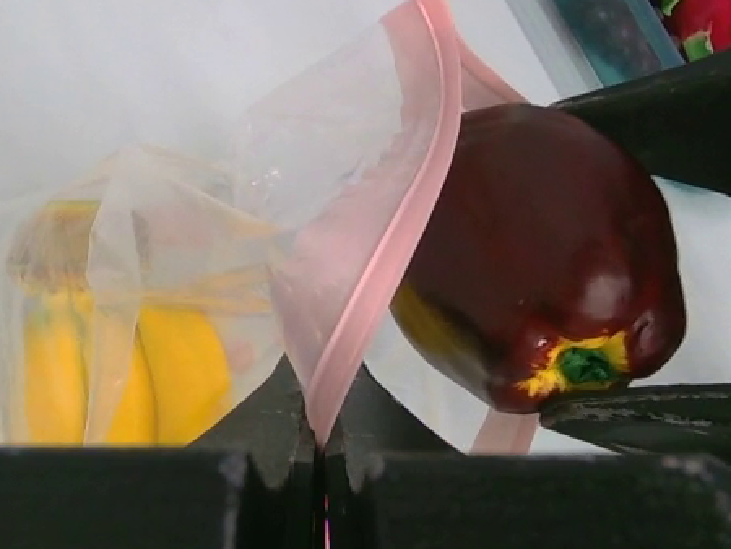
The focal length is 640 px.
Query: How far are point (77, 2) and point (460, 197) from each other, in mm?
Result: Around 338 millimeters, point to point.
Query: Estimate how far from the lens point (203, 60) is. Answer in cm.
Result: Looks like 40.2 centimeters.
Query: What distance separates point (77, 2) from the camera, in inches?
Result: Maybe 14.9 inches.
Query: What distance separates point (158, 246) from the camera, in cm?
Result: Roughly 32.7 centimeters from the viewpoint.
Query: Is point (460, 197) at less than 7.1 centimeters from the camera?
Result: no
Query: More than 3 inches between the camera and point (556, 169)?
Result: yes
